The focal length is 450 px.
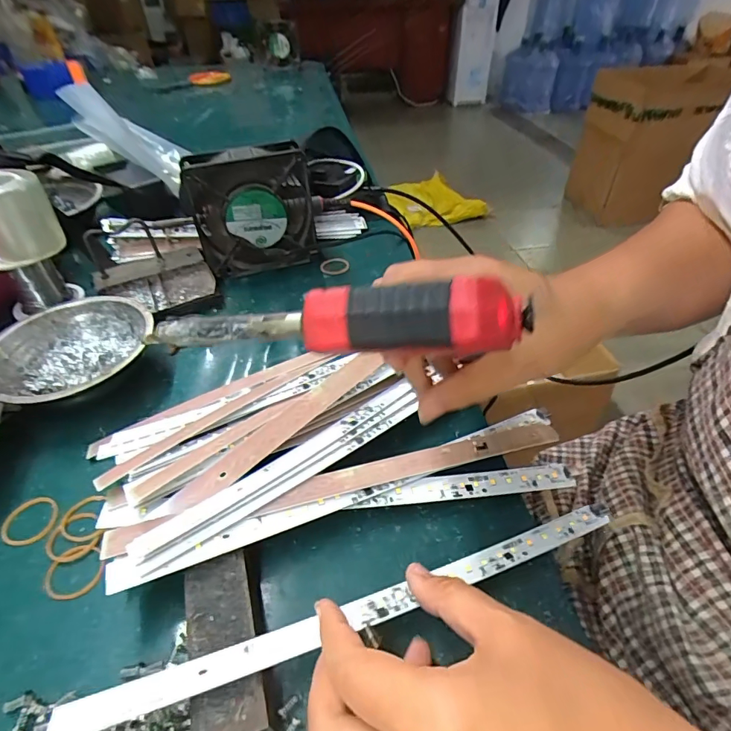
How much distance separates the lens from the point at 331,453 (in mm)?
286

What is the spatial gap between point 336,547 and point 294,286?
0.970 ft

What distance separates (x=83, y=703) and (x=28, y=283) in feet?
1.308

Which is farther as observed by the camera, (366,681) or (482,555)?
(482,555)

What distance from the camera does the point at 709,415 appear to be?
22.9 centimetres

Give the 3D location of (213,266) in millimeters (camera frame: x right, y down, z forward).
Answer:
(-165, -107, 484)

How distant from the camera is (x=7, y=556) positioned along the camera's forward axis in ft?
0.880

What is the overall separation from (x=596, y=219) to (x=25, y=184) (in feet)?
6.666

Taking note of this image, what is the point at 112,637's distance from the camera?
233mm

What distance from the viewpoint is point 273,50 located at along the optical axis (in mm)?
1441

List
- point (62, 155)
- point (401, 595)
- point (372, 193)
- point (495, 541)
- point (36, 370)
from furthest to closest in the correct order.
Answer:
1. point (62, 155)
2. point (372, 193)
3. point (36, 370)
4. point (495, 541)
5. point (401, 595)

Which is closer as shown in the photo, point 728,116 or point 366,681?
point 366,681

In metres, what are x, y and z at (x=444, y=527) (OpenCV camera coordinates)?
(0.048, 0.098, 0.271)

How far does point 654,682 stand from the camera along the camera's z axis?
0.255 m

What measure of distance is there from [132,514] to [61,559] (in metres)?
0.054

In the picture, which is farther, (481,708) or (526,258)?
(526,258)

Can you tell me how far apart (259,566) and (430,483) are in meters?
0.112

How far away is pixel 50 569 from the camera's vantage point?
25.9 centimetres

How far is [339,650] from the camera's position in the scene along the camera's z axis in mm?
181

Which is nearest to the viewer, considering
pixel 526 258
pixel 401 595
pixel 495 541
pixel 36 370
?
pixel 401 595

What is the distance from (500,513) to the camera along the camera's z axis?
0.902 ft

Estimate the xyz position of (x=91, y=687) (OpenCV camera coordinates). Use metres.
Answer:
(-0.132, 0.156, 0.216)

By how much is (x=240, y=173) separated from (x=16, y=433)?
0.295 metres
